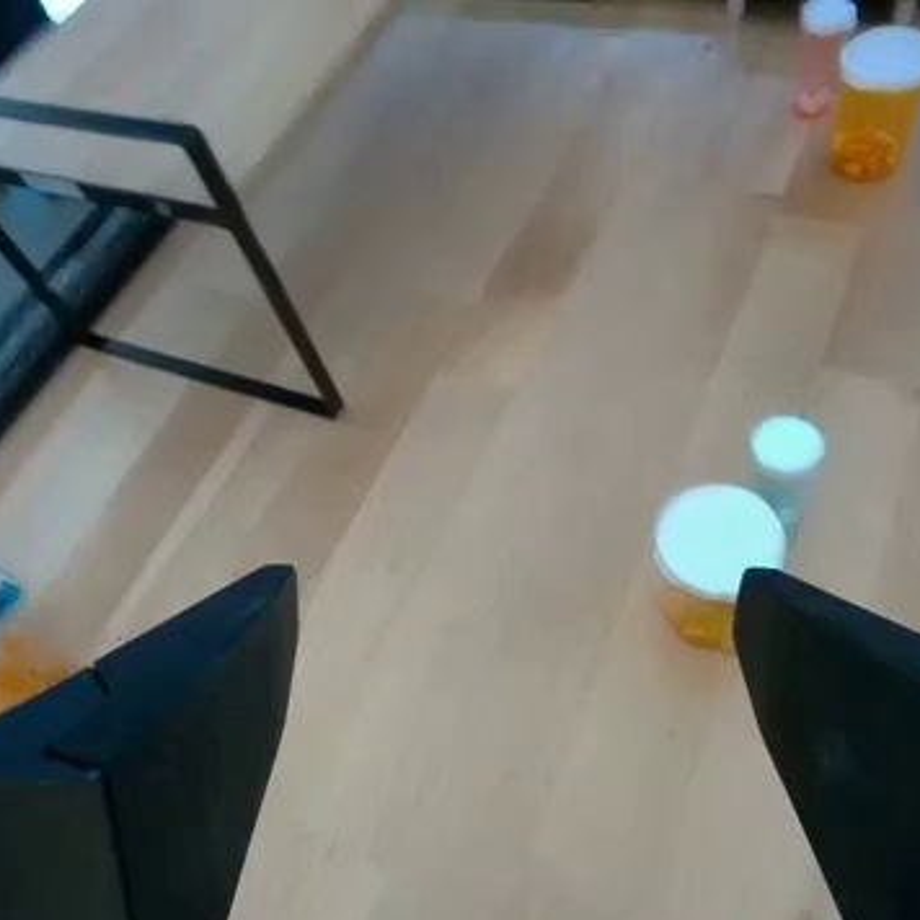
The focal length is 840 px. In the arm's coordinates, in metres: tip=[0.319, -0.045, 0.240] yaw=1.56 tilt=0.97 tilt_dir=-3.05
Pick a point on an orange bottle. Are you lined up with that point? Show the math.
Orange bottle: pixel (717, 559)
Where the gripper would land, going straight down: (569, 907)
Gap right in the picture ≈ 0.064 m
Gap up in the picture ≈ 0.103 m
Picture right, in the arm's axes = (cos(yaw), sin(yaw)) = (cos(1.56), sin(1.56)) = (0.011, 1.000)
Picture up, in the arm's axes = (-sin(yaw), cos(yaw)) = (-1.000, 0.011)
Move = gap right × picture right + gap up × picture up = 0.064 × (0.011, 1.000) + 0.103 × (-1.000, 0.011) = (-0.102, 0.065) m
New position = tip + move = (0.319, -0.045) + (-0.102, 0.065) = (0.217, 0.020) m
Distance to move = √((-0.102)² + 0.065²) = 0.121 m
Lined up (within 0.02 m)? 0.121 ≥ 0.02, so no
